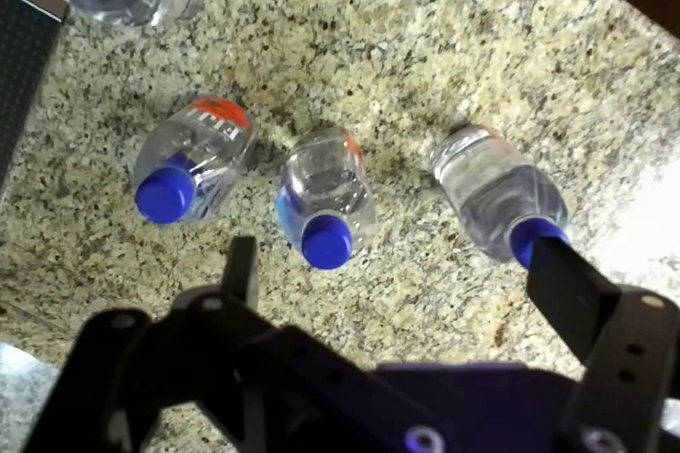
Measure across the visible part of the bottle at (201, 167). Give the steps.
True size ≈ 6.4 cm
Edge pixels: (149, 133), (231, 188)
Apparent size = √((231 - 149)² + (188 - 133)²) = 99 px
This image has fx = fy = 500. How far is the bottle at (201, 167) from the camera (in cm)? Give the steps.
Distance from the camera = focal length × true size / apparent size = 500 × 6.4 / 99 = 32.3 cm
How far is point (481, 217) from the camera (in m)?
0.327
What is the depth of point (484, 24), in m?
0.413
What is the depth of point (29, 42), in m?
1.284
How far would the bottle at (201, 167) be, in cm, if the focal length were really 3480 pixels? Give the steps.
Distance from the camera = focal length × true size / apparent size = 3480 × 6.4 / 99 = 225.0 cm
